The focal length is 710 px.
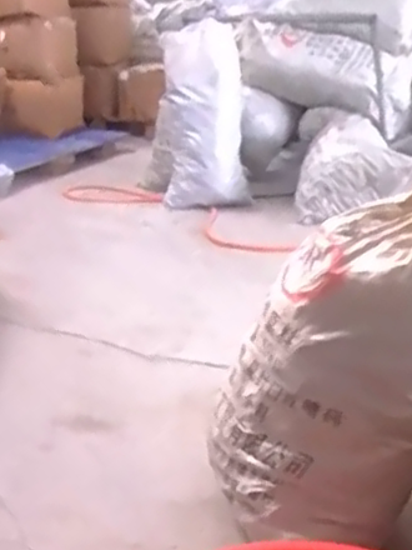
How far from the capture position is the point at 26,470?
151.2 centimetres

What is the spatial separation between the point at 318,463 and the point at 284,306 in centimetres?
26.9

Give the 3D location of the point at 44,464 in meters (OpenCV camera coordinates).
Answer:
(-0.363, 0.426, 1.528)

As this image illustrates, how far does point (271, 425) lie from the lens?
4.036 feet

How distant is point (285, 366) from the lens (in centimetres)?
120.2

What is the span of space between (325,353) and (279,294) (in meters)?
0.15

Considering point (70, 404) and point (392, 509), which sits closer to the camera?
point (392, 509)

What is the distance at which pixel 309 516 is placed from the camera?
118.4cm

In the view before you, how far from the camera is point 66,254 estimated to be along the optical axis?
8.939 feet

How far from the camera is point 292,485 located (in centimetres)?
120.3

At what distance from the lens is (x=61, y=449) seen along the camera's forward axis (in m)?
1.57

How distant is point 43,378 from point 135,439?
30.8 cm

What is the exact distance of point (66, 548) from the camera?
1229mm

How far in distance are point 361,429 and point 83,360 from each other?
2.769 ft

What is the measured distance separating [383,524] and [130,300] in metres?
1.29

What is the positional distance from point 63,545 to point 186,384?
2.147ft

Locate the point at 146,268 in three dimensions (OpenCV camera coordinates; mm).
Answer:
(-216, -20, 2569)

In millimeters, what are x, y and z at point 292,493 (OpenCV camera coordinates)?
(149, 373, 1201)

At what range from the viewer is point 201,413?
1726mm
